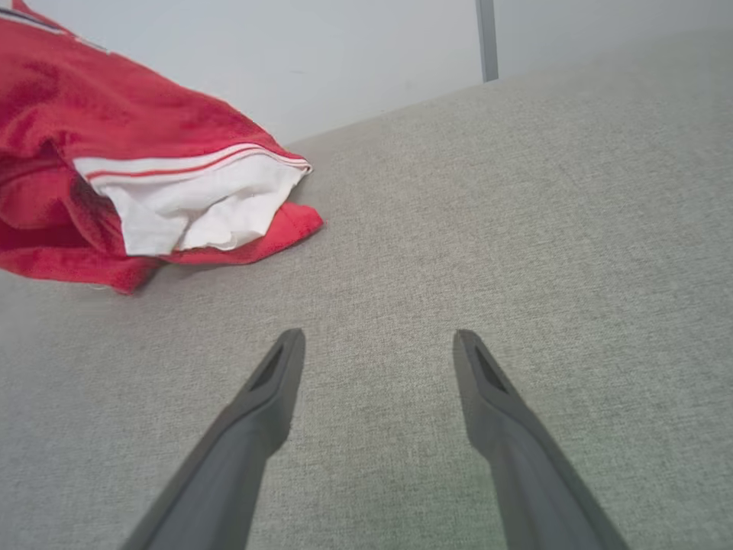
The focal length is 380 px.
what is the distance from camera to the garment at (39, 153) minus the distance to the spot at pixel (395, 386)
2.1 in
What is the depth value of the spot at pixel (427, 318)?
7.4 in
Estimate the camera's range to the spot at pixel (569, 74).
12.9 in
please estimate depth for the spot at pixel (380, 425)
6.3 in
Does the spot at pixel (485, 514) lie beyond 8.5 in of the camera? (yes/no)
no
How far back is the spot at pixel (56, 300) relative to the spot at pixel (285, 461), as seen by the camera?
5.8 in
